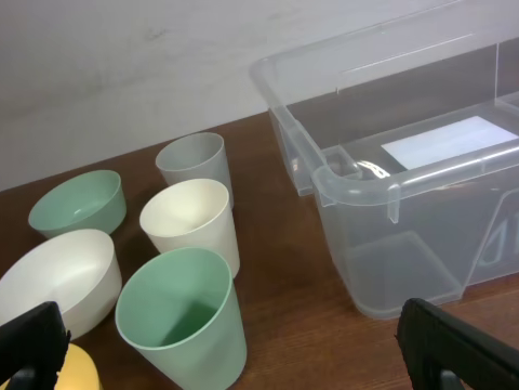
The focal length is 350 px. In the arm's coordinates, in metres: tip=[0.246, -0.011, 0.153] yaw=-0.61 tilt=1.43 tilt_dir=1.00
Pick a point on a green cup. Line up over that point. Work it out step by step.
Green cup: pixel (177, 319)
Where the gripper would land: below the image
Error right in the image: about -0.080 m
Error up in the image: about 0.110 m
Image right, in the arm's axes = (cos(yaw), sin(yaw)) = (cos(-0.61), sin(-0.61)) = (0.820, -0.573)
Image up, in the arm's axes = (-sin(yaw), cos(yaw)) = (0.573, 0.820)
Move = error right * image right + error up * image up = -0.080 * (0.820, -0.573) + 0.110 * (0.573, 0.820) = (-0.003, 0.136) m
New position = tip + move = (0.246, -0.011) + (-0.003, 0.136) = (0.243, 0.125) m
Length of the move = sqrt((-0.003)^2 + 0.136^2) = 0.136 m
Lined up before moving (within 0.02 m)? 0.136 >= 0.02, so no
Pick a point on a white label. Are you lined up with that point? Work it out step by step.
White label: pixel (470, 134)
Where the gripper would land: below the image
Error right in the image: about 0.240 m
Error up in the image: about 0.309 m
Image right, in the arm's axes = (cos(yaw), sin(yaw)) = (cos(-0.61), sin(-0.61)) = (0.820, -0.573)
Image up, in the arm's axes = (-sin(yaw), cos(yaw)) = (0.573, 0.820)
Move = error right * image right + error up * image up = 0.240 * (0.820, -0.573) + 0.309 * (0.573, 0.820) = (0.374, 0.116) m
New position = tip + move = (0.246, -0.011) + (0.374, 0.116) = (0.620, 0.105) m
Length of the move = sqrt(0.374^2 + 0.116^2) = 0.392 m
Lined up (within 0.02 m)? 0.392 >= 0.02, so no
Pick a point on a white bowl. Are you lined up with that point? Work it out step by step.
White bowl: pixel (65, 272)
Where the gripper would land: below the image
Error right in the image: about -0.225 m
Error up in the image: about 0.203 m
Image right, in the arm's axes = (cos(yaw), sin(yaw)) = (cos(-0.61), sin(-0.61)) = (0.820, -0.573)
Image up, in the arm's axes = (-sin(yaw), cos(yaw)) = (0.573, 0.820)
Move = error right * image right + error up * image up = -0.225 * (0.820, -0.573) + 0.203 * (0.573, 0.820) = (-0.068, 0.295) m
New position = tip + move = (0.246, -0.011) + (-0.068, 0.295) = (0.178, 0.284) m
Length of the move = sqrt((-0.068)^2 + 0.295^2) = 0.303 m
Lined up (within 0.02 m)? 0.303 >= 0.02, so no
